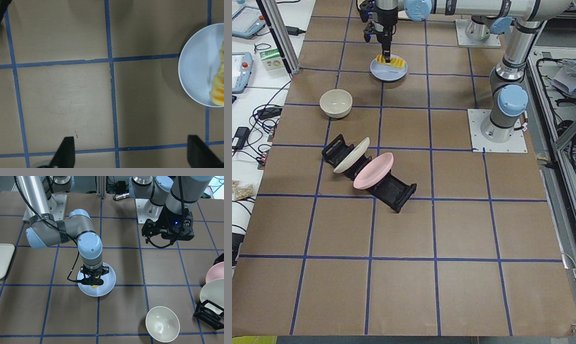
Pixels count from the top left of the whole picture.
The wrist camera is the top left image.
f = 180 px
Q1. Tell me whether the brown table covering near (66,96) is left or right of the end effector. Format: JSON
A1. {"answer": "left"}

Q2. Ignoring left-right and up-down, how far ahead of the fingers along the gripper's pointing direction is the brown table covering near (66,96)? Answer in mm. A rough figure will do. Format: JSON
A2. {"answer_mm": 306}

